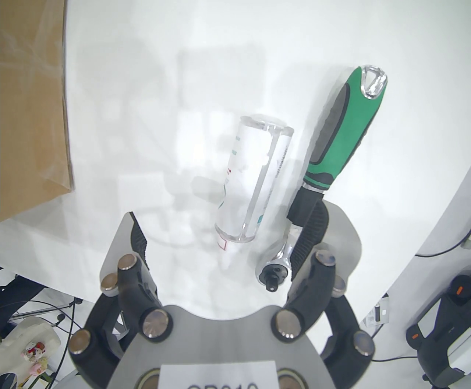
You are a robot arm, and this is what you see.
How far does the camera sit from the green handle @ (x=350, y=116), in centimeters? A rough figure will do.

11 centimeters.

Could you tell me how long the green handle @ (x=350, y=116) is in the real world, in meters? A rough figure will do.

0.09 meters.

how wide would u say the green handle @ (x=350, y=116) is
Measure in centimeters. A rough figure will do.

3 centimeters.

